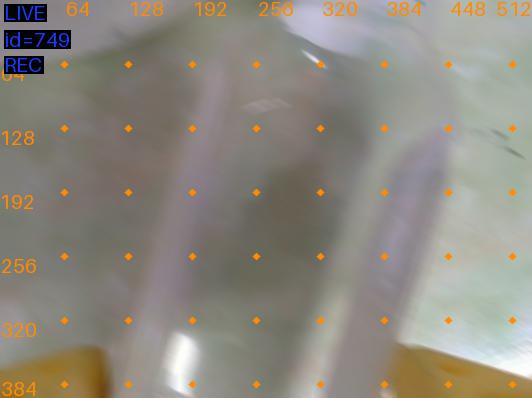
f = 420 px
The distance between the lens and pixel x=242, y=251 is 14.0 cm.
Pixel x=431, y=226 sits 14.3 cm from the camera.
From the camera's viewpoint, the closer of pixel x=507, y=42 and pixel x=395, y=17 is pixel x=395, y=17.
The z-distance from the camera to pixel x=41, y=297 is 13.7 cm.
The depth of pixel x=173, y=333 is 13.9 cm.
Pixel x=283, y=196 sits 14.1 cm from the camera.
